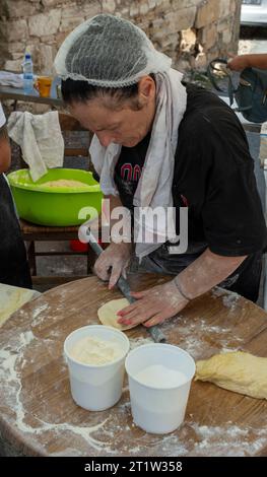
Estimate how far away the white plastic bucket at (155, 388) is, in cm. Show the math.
Opposite edges: (159, 343), (159, 434)
Actual size ≈ 21.2 cm
Size in pixels = 434 − 343 = 91 px
Focal length ≈ 500 px
Depth = focal length × actual size ÷ size in pixels = 500 × 21.2 ÷ 91 = 116.5 cm
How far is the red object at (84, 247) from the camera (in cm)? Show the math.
Opposite edges: (69, 243), (103, 246)
Actual size ≈ 25.7 cm
Size in pixels = √((103 − 69)² + (246 − 243)²) = 34 px
Depth = focal length × actual size ÷ size in pixels = 500 × 25.7 ÷ 34 = 377.9 cm
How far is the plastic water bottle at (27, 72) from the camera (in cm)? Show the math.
Opposite edges: (27, 51), (29, 92)
Actual size ≈ 35.5 cm
Size in pixels = √((29 − 27)² + (92 − 51)²) = 41 px
Depth = focal length × actual size ÷ size in pixels = 500 × 35.5 ÷ 41 = 432.9 cm
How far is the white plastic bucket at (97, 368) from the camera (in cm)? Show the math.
Opposite edges: (96, 324), (96, 411)
Actual size ≈ 21.1 cm
Size in pixels = 411 − 324 = 87 px
Depth = focal length × actual size ÷ size in pixels = 500 × 21.1 ÷ 87 = 121.3 cm
